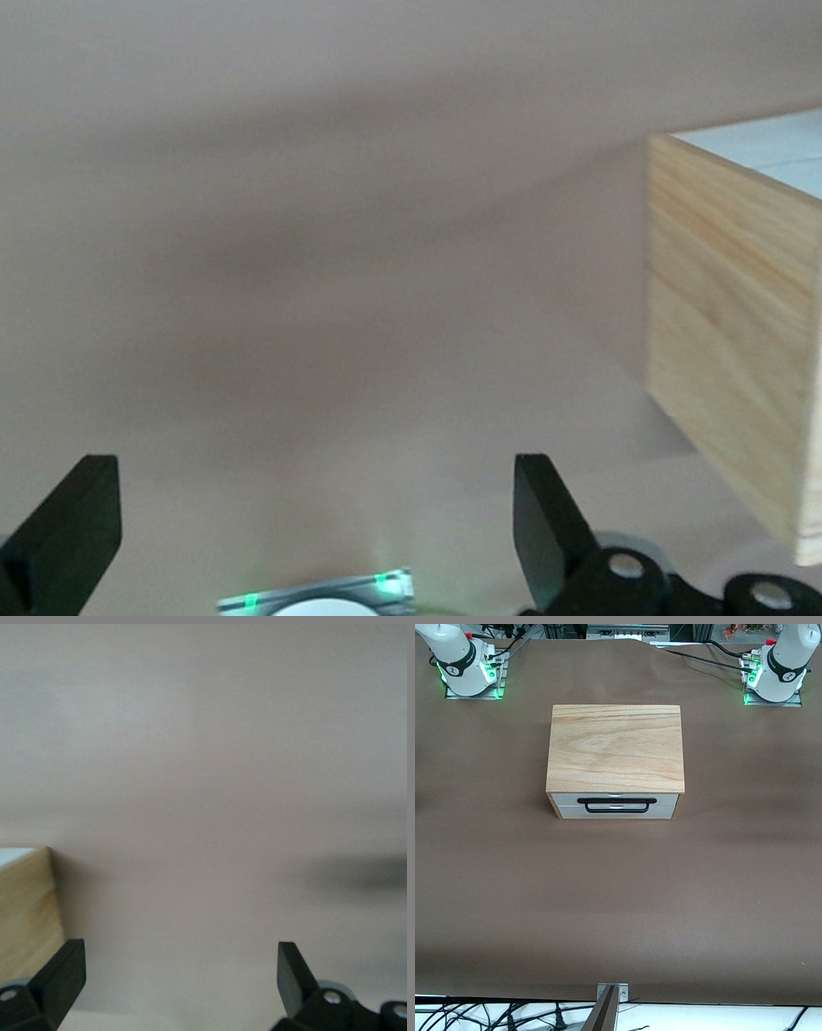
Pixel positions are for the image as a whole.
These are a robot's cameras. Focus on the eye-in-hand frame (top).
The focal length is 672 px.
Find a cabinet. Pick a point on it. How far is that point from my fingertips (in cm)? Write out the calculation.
Where the fingertips would meet: at (318, 469), depth ≈ 16.4 cm
Cabinet: at (771, 349), depth ≈ 44.2 cm
Forward = object depth - fingertip depth = 44.2 - 16.4 = 27.8 cm
Right of the fingertips ≈ 28.3 cm
Down from the fingertips ≈ 2.7 cm
Total distance = sqrt(forward^2 + right^2 + down^2) = sqrt(27.8^2 + 28.3^2 + 2.7^2) = 39.8 cm
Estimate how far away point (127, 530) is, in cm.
63.3
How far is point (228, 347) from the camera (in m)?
0.578
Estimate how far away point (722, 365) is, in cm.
50.3
